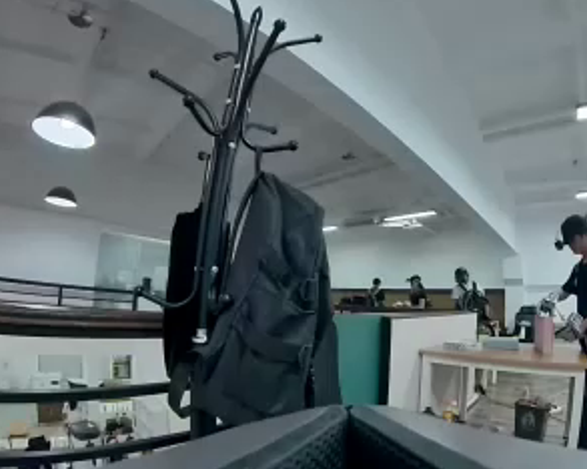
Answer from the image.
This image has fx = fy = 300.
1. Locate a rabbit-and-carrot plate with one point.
No rabbit-and-carrot plate in view
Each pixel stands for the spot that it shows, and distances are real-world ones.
2. How far would I have to move to get from the point at x=527, y=59 to the point at x=407, y=113 in a straight line? Round it. Spell it out.
One hundred seventy-two centimetres
3. Can the camera see the bag right now?
Yes
